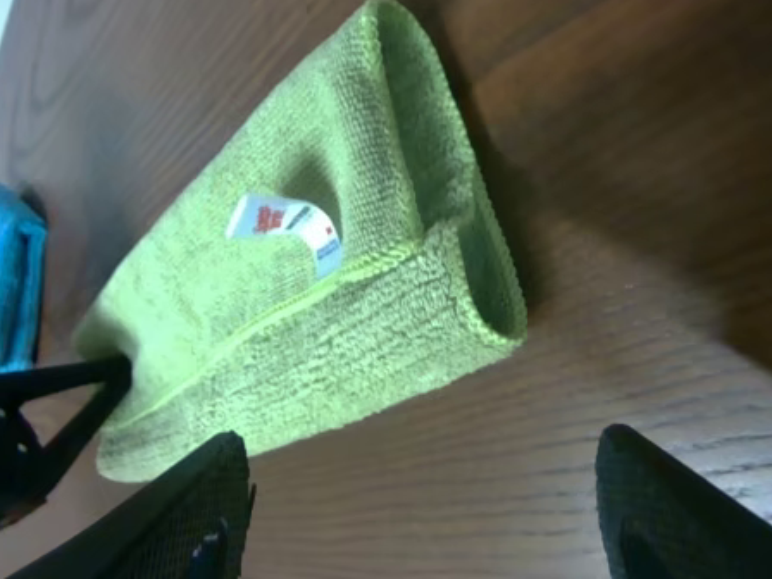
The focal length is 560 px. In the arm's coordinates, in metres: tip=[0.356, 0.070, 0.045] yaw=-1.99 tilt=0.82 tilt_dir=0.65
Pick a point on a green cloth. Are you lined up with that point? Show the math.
Green cloth: at (273, 354)
Spot straight below the gripper: (570, 398)
Error right in the image: about -0.097 m
Error up in the image: about -0.002 m
Image right, in the arm's axes = (cos(yaw), sin(yaw)) = (cos(-1.99), sin(-1.99)) = (-0.407, -0.913)
Image up, in the arm's axes = (-sin(yaw), cos(yaw)) = (0.913, -0.407)
Move = error right * image right + error up * image up = -0.097 * (-0.407, -0.913) + (-0.002) * (0.913, -0.407) = (0.038, 0.089) m
Goal = tip + move = (0.356, 0.070) + (0.038, 0.089) = (0.394, 0.159) m
Length of the move = sqrt(0.038^2 + 0.089^2) = 0.097 m
Lined up (within 0.02 m)? 0.097 >= 0.02, so no
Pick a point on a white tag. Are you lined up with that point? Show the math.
White tag: at (269, 216)
Spot straight below the gripper: (570, 398)
Error right in the image: about -0.082 m
Error up in the image: about 0.044 m
Image right, in the arm's axes = (cos(yaw), sin(yaw)) = (cos(-1.99), sin(-1.99)) = (-0.407, -0.913)
Image up, in the arm's axes = (-sin(yaw), cos(yaw)) = (0.913, -0.407)
Move = error right * image right + error up * image up = -0.082 * (-0.407, -0.913) + 0.044 * (0.913, -0.407) = (0.074, 0.057) m
Goal = tip + move = (0.356, 0.070) + (0.074, 0.057) = (0.430, 0.127) m
Length of the move = sqrt(0.074^2 + 0.057^2) = 0.093 m
Lined up (within 0.02 m)? 0.093 >= 0.02, so no
